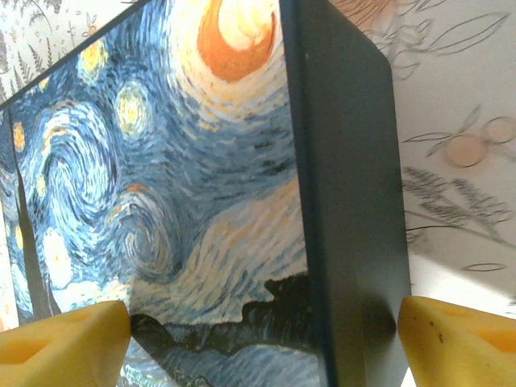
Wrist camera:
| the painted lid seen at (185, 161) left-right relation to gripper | Left. |
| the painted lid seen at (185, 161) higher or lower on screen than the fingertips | Higher. |
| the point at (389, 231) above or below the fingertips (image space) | Above. |
